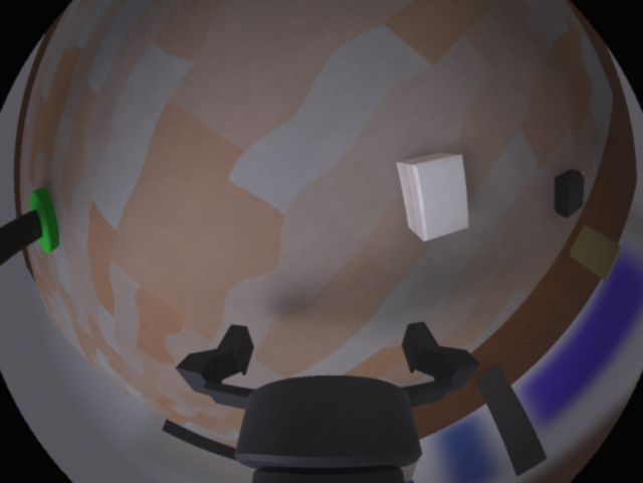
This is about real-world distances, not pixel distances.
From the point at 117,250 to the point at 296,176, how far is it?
0.179m

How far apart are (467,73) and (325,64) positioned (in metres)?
0.092

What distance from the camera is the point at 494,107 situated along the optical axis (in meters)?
0.091

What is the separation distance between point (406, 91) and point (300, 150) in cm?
7.0

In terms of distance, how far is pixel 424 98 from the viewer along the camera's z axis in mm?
95

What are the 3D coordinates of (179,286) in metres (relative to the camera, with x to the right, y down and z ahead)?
(-0.115, 0.036, 0.145)

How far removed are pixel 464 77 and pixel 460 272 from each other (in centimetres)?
13.8

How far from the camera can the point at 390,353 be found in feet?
0.572

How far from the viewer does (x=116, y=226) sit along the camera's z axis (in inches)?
4.88

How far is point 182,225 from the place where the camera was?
12.5 centimetres

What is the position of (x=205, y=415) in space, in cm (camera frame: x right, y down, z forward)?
(-21.8, 32.5, 26.9)

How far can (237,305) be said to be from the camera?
0.150 metres

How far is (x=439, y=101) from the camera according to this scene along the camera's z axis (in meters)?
0.094

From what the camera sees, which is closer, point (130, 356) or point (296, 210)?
point (296, 210)

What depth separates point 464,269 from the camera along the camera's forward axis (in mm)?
139

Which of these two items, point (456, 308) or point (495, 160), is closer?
point (495, 160)

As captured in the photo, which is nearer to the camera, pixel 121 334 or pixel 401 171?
pixel 401 171

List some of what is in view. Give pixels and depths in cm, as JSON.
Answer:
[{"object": "block", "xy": [434, 194], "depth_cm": 9.2}, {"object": "plug", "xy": [558, 192], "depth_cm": 10.5}]
